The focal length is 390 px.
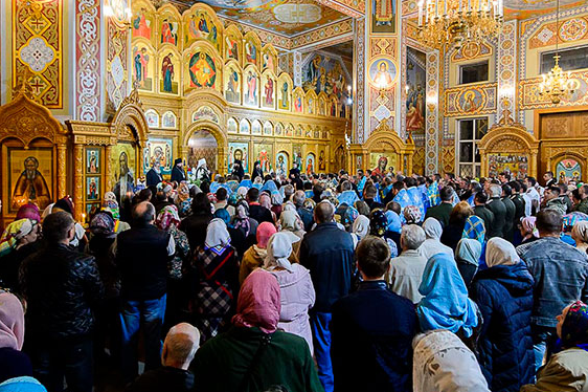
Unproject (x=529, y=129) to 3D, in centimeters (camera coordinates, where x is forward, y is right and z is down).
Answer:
(1486, 929, -265)

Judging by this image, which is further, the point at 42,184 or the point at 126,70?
the point at 126,70

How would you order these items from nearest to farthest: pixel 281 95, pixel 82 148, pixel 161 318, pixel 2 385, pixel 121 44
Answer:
pixel 2 385, pixel 161 318, pixel 82 148, pixel 121 44, pixel 281 95

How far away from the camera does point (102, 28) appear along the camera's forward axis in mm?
6374

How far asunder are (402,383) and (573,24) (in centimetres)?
1702

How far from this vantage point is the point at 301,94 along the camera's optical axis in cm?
1852

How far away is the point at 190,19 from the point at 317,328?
13.9 metres

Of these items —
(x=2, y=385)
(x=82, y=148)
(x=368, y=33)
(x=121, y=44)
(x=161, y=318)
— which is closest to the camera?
(x=2, y=385)

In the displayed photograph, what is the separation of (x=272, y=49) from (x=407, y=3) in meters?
6.18

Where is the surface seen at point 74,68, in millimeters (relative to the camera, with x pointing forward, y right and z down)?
(6163, -3517, -2061)

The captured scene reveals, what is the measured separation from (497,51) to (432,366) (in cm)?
1767

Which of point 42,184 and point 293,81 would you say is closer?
point 42,184

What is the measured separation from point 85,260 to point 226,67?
45.5 feet

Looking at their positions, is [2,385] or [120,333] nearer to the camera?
[2,385]

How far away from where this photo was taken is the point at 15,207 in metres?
6.27

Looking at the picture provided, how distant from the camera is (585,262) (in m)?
2.95

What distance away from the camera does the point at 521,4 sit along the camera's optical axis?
44.7 ft

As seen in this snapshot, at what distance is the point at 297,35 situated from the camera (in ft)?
57.1

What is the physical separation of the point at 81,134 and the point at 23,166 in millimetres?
1058

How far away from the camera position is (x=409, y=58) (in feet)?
65.4

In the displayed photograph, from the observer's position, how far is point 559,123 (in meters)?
14.4

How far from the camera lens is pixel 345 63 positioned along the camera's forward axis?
21.0 metres

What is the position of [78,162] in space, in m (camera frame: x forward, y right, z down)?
(6.16, -3.38, -0.54)
